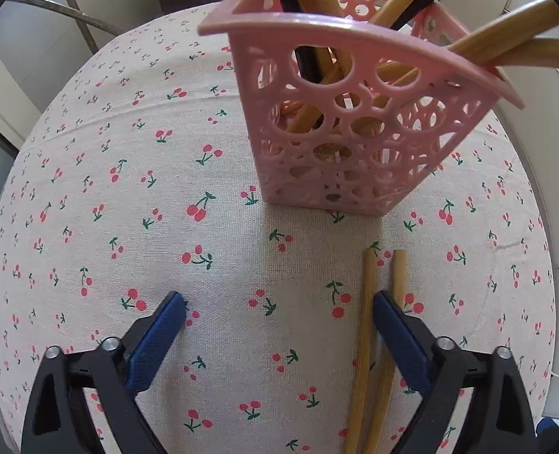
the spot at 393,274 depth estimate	11.4 cm.
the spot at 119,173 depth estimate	13.5 cm.
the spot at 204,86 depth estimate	15.8 cm.
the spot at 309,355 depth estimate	10.3 cm.
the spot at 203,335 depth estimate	10.5 cm.
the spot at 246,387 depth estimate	9.7 cm.
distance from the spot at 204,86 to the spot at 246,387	20.3 cm.
